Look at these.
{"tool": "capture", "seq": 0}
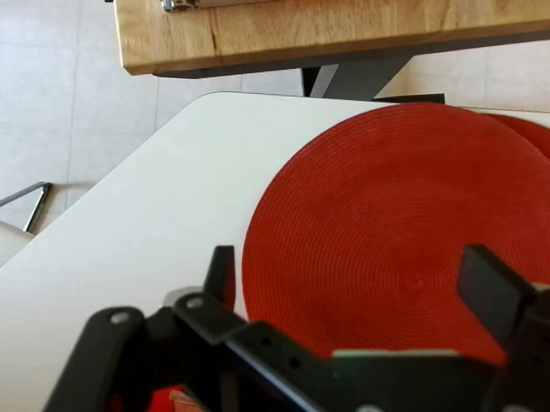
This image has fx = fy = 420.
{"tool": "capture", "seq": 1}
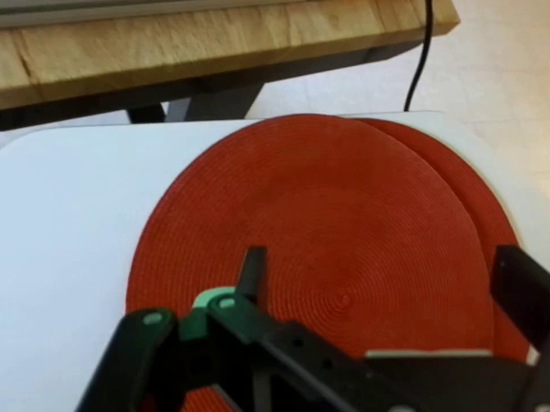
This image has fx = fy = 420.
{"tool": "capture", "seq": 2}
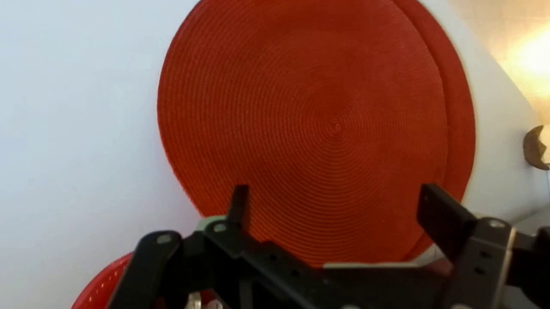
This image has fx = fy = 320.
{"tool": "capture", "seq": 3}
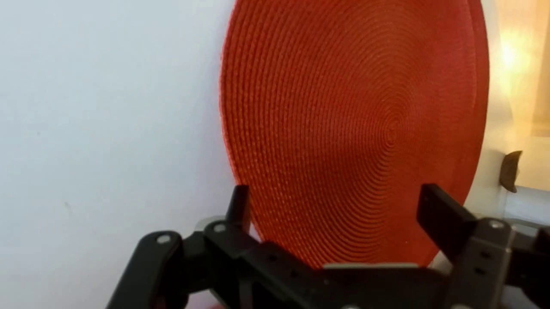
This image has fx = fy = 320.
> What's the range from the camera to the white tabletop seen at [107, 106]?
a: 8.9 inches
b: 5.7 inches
b
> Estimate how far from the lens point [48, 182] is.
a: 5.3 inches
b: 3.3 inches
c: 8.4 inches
a
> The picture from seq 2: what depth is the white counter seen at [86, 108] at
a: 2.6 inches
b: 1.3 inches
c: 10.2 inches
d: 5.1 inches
c
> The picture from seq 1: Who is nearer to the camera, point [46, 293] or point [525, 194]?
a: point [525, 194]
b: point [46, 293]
b
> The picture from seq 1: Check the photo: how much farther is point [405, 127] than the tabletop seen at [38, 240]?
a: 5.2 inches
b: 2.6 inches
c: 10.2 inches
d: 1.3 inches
a
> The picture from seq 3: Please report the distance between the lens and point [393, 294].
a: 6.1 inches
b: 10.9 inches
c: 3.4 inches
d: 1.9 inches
c
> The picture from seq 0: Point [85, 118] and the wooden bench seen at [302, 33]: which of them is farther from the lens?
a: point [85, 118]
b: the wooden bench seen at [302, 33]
a
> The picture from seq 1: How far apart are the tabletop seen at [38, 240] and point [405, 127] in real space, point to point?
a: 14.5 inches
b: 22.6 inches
a
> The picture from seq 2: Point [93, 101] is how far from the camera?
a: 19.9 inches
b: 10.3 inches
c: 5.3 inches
b
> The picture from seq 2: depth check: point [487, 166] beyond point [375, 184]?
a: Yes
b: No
a
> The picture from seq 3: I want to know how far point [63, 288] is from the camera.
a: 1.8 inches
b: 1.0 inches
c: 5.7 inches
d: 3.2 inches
c
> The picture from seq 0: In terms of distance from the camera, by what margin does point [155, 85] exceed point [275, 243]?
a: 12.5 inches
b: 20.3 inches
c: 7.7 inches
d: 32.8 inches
d
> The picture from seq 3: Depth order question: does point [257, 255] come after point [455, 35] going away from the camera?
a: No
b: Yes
a
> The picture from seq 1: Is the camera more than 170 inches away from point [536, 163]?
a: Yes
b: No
b
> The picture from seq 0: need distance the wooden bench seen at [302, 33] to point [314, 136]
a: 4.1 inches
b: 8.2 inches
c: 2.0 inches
a
